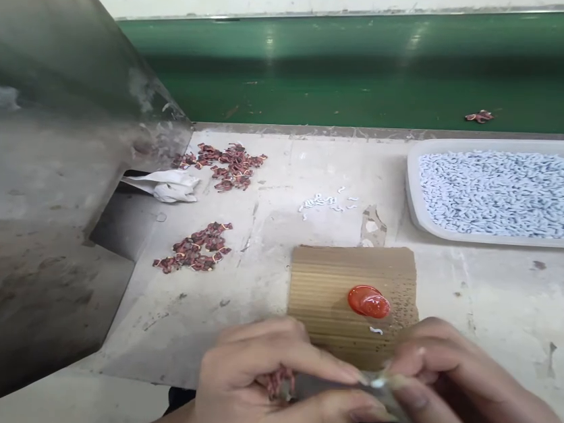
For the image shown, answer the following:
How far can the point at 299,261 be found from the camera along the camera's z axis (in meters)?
0.257

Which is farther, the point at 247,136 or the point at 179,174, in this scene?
the point at 247,136

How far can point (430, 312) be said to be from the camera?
0.237 meters

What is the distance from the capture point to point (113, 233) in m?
0.293

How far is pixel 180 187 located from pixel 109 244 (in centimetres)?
14.5

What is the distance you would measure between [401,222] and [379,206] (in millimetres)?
36

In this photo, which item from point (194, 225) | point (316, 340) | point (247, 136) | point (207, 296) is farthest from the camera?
point (247, 136)

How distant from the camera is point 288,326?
14.2cm

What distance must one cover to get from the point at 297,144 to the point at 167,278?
298mm

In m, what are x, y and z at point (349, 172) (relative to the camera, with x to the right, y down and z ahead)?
(0.096, -0.074, 0.299)

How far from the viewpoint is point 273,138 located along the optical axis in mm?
322

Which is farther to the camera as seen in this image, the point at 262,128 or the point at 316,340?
the point at 262,128

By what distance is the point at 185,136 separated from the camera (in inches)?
12.50

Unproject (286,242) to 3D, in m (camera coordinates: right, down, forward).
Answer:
(0.005, 0.052, 0.270)

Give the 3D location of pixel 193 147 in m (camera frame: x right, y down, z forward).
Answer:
(-0.139, -0.133, 0.326)

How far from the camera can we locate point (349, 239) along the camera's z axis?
267mm

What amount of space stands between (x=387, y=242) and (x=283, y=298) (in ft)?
0.497

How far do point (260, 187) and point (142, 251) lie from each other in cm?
19.0

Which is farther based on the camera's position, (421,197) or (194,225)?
(194,225)

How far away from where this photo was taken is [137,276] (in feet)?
0.876

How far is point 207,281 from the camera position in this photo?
26.1cm

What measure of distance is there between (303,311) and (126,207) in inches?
11.76

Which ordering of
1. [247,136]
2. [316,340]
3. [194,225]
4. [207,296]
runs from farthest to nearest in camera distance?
[247,136], [194,225], [207,296], [316,340]
